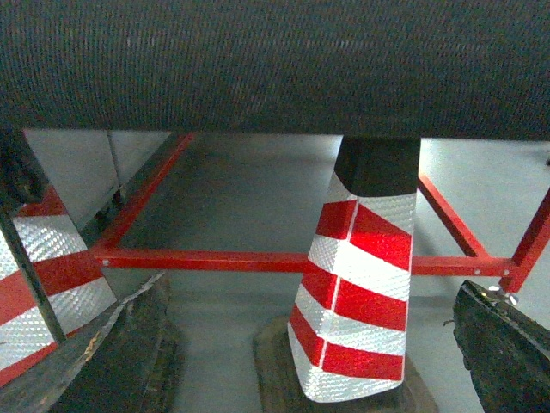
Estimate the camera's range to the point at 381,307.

58.2 centimeters.

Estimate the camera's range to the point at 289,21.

11.0 centimeters.

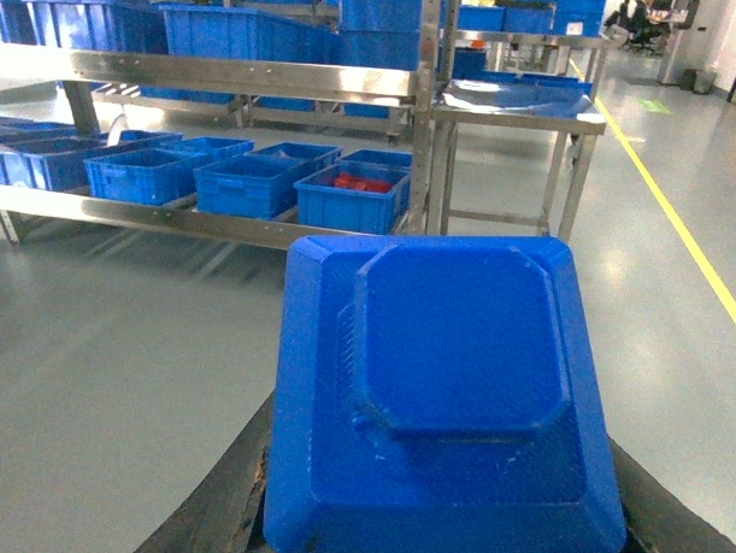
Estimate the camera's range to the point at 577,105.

169.7 centimeters.

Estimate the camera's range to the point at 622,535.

6.2 centimeters.

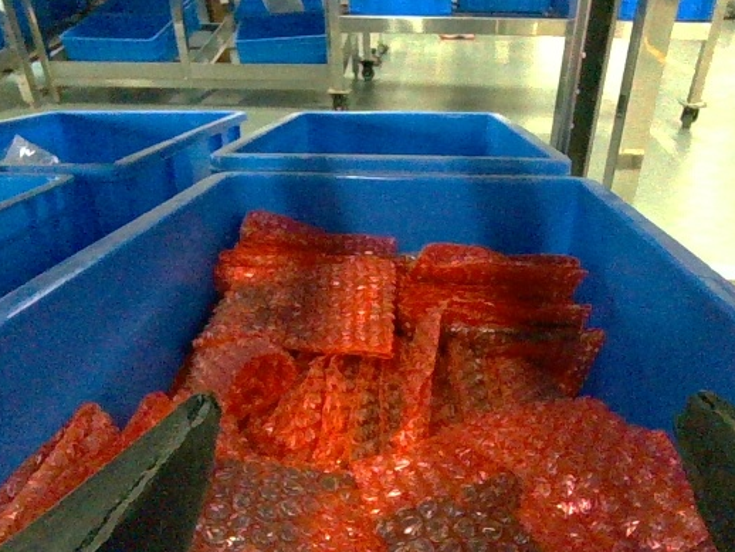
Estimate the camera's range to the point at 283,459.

27.8 centimeters.

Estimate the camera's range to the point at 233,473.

25.7 centimeters.

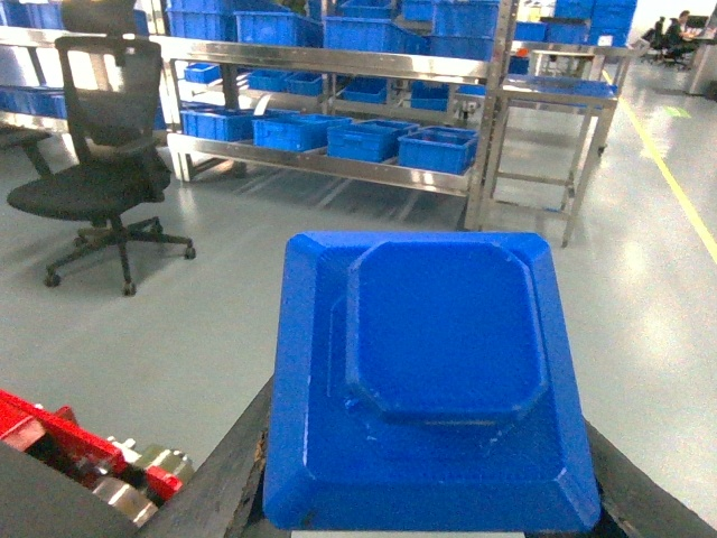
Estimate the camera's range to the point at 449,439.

6.3 centimeters.

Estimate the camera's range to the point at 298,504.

6.1 centimeters.

